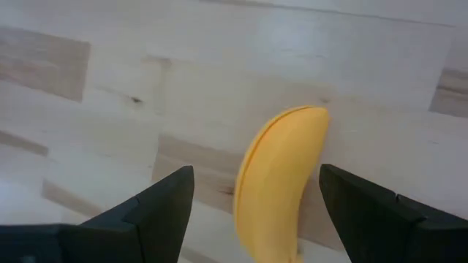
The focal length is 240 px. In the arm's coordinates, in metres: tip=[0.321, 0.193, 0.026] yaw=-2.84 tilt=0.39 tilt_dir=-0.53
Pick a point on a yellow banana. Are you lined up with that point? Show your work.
Yellow banana: pixel (281, 182)
Where the gripper would land: (260, 168)
Gap right in the image ≈ 0.010 m
Gap up in the image ≈ -0.007 m
Image right, in the arm's axes = (cos(yaw), sin(yaw)) = (cos(-2.84), sin(-2.84)) = (-0.955, -0.297)
Image up, in the arm's axes = (-sin(yaw), cos(yaw)) = (0.297, -0.955)
Move = gap right × image right + gap up × image up = 0.010 × (-0.955, -0.297) + (-0.007) × (0.297, -0.955) = (-0.012, 0.004) m
Goal = tip + move = (0.321, 0.193) + (-0.012, 0.004) = (0.309, 0.197) m
Length of the move = √((-0.012)² + 0.004²) = 0.013 m
Lined up (within 0.02 m)? 0.013 < 0.02, so yes
